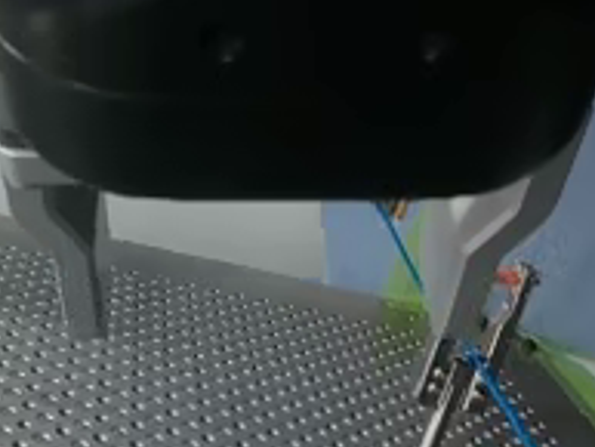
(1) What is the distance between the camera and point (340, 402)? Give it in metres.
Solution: 0.608 metres
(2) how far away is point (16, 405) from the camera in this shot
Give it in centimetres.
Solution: 48.7 centimetres
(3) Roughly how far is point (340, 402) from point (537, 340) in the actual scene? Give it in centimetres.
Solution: 28.8 centimetres
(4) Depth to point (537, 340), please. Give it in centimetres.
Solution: 83.4 centimetres
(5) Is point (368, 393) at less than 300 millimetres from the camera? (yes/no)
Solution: no
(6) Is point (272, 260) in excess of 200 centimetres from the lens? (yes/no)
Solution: no
